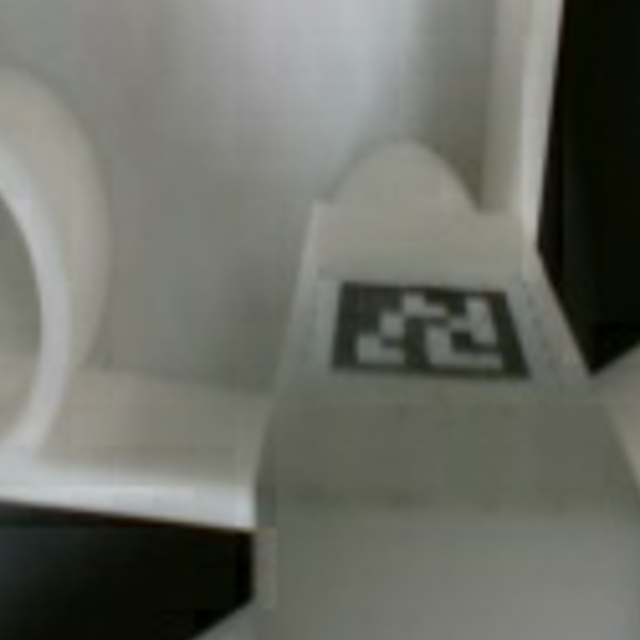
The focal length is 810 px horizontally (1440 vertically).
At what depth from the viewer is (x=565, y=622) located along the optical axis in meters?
0.061

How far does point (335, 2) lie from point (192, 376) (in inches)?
1.84

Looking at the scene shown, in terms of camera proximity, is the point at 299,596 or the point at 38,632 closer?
the point at 299,596

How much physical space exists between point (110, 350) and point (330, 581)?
9.9cm

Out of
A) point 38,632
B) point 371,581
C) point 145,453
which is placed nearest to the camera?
point 371,581

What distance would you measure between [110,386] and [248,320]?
0.084ft

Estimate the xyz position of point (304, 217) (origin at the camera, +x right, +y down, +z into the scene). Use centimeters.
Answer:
(-0.3, -1.0, 14.7)

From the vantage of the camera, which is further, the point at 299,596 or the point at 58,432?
the point at 58,432

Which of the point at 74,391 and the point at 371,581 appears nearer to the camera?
the point at 371,581

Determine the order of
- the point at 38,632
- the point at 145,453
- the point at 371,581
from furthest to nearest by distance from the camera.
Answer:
the point at 38,632 → the point at 145,453 → the point at 371,581

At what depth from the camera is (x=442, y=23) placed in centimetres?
14.1

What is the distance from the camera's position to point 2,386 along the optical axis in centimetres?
14.1

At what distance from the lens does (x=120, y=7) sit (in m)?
0.141

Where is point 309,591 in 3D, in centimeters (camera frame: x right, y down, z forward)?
(-0.1, 1.2, 6.1)

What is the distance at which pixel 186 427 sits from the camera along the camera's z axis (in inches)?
5.58

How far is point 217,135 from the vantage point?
0.145 metres

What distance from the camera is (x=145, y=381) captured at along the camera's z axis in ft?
0.494

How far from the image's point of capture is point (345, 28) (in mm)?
141

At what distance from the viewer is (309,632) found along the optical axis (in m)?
0.062

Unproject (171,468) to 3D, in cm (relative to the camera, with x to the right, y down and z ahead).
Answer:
(-2.4, 1.4, 13.3)

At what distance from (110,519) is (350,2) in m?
0.072

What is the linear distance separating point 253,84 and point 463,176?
0.126 ft
